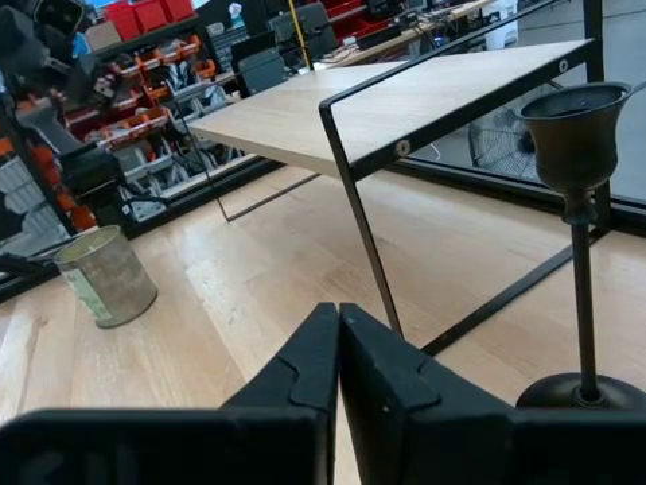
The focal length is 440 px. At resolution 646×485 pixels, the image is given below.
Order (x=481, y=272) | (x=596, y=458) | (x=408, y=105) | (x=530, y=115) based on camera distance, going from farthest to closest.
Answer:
(x=481, y=272) → (x=408, y=105) → (x=530, y=115) → (x=596, y=458)

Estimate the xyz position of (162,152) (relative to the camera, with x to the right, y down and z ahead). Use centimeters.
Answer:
(-91.8, -50.9, 241.3)

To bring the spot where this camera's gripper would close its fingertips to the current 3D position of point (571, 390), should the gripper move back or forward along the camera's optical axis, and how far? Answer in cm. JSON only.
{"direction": "forward", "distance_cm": 12.0}

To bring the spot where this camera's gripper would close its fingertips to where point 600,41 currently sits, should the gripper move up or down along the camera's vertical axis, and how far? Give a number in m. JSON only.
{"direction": "up", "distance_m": 0.149}

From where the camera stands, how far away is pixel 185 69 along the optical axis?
2.34 m

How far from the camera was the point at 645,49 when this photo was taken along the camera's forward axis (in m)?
2.89

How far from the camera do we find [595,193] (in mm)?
347

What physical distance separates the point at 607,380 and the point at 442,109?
0.17 metres

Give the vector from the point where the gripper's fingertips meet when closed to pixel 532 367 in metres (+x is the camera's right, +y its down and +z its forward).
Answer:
(0.124, 0.056, 0.163)

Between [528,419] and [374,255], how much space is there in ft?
0.73

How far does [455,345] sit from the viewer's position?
30.5 cm

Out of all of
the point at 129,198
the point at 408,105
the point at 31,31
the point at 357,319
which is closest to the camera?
the point at 357,319

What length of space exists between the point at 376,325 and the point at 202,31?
8.606 ft

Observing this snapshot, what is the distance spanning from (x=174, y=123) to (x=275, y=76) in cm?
61.9

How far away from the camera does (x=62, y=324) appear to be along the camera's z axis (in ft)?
1.66

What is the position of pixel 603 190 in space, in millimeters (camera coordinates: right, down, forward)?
(214, -40, 347)

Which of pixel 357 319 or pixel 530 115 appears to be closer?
pixel 357 319

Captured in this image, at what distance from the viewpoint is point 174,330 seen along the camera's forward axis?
421mm

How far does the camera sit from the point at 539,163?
0.16 metres

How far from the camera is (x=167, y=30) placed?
2.24m

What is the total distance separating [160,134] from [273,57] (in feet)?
2.49

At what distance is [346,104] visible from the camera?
0.36 m

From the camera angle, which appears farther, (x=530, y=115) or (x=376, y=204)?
(x=376, y=204)

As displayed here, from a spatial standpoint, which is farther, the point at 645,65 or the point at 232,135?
the point at 645,65

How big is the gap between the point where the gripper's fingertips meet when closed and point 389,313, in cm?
17.3

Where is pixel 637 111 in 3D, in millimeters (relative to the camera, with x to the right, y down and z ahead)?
(1598, -670, 2335)

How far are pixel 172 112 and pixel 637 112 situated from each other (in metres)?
2.43
